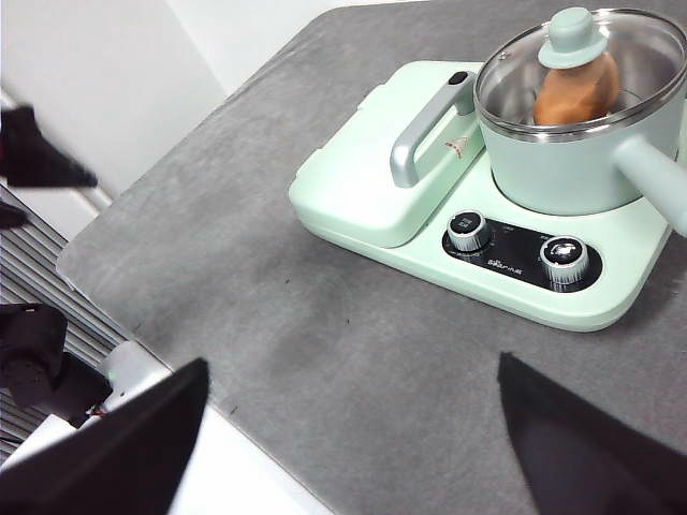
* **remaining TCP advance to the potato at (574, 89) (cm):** 29.3
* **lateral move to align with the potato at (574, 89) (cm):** right 17.2
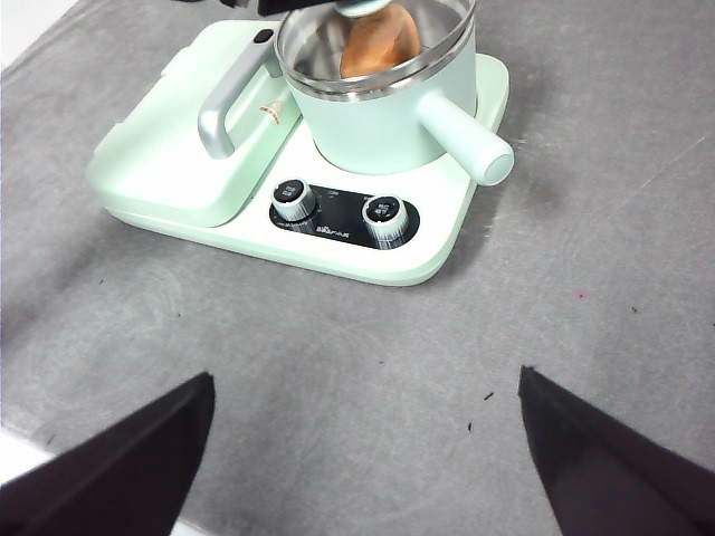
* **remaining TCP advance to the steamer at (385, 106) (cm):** 27.8
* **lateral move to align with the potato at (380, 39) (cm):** right 1.0
